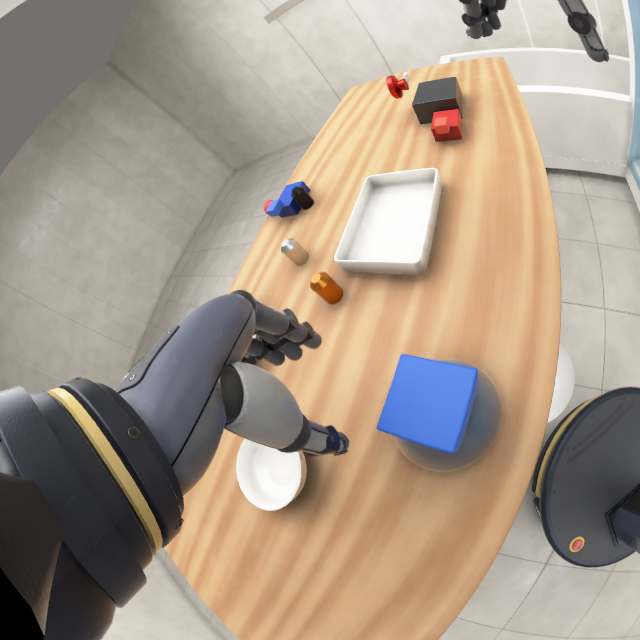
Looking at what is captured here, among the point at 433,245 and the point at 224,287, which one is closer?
the point at 433,245

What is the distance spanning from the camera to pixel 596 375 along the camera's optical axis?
626 mm

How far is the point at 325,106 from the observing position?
2.147m

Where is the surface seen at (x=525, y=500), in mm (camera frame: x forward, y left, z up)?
(616, -715, -628)

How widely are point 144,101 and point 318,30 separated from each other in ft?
8.280

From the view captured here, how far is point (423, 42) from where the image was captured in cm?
119.3

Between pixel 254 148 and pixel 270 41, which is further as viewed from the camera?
pixel 254 148

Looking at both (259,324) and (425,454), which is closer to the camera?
(259,324)

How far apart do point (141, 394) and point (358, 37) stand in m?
2.606

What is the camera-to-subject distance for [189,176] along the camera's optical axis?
3.097 metres

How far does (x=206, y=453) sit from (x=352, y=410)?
233 mm

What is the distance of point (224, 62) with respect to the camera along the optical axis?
5.836ft

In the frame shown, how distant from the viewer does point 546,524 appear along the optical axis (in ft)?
1.311

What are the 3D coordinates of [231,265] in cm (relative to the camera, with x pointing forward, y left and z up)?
(227.8, 77.2, 47.5)

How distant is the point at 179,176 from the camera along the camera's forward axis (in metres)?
2.986

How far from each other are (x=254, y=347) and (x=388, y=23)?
2474 mm

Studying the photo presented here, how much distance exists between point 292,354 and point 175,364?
140 mm

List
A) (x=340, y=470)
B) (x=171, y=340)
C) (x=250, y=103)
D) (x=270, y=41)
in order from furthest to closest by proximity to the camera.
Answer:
(x=250, y=103) > (x=270, y=41) > (x=340, y=470) > (x=171, y=340)

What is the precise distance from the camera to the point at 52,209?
5.944 ft

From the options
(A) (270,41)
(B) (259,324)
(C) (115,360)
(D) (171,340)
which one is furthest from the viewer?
(C) (115,360)

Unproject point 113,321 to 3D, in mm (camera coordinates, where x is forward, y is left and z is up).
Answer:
(2649, 2478, -18)

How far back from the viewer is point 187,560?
308 millimetres

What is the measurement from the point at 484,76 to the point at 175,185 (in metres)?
3.658
